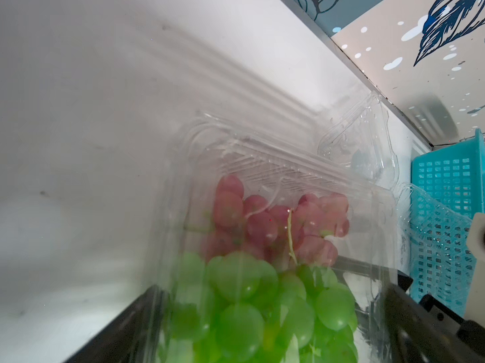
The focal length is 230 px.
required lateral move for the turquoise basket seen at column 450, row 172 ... right
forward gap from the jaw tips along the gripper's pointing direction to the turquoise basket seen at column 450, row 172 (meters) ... 0.277
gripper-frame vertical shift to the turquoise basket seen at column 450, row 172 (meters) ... 0.093 down
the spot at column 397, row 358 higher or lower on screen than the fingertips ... lower
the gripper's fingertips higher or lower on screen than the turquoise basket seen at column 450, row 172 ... lower
